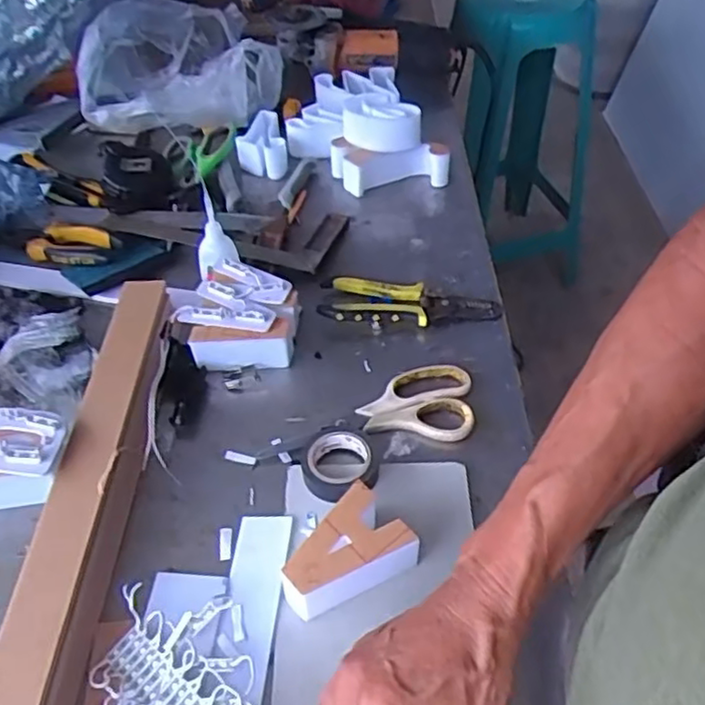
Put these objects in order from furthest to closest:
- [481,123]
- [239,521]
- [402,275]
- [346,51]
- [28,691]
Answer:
[481,123] > [346,51] > [402,275] > [239,521] > [28,691]

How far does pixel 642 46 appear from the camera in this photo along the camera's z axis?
2.066 metres

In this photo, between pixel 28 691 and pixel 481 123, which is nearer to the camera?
pixel 28 691

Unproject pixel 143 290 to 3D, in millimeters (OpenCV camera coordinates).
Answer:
(-197, -59, 640)

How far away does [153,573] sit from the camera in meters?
0.482

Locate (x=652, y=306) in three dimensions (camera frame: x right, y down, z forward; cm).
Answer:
(16.4, -2.5, 36.9)

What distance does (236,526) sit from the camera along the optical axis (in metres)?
0.506

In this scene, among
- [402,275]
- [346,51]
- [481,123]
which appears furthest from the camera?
[481,123]

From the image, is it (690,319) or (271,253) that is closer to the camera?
(690,319)

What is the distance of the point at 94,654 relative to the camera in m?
0.448

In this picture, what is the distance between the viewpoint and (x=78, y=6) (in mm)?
815

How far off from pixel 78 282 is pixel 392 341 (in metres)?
0.323

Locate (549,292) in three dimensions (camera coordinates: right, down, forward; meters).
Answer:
(0.505, -0.153, 1.740)

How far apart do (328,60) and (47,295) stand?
1.839ft

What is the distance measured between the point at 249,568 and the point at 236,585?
0.047 feet

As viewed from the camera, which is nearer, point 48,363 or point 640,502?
point 640,502

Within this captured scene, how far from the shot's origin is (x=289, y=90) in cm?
100.8

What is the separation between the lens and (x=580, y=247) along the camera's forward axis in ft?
5.790

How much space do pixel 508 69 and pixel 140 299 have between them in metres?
1.057

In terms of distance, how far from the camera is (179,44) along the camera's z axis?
3.007 ft

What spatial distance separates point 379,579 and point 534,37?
125.9cm

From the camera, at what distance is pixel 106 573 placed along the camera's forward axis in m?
0.473

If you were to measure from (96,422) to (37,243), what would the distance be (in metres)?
0.274
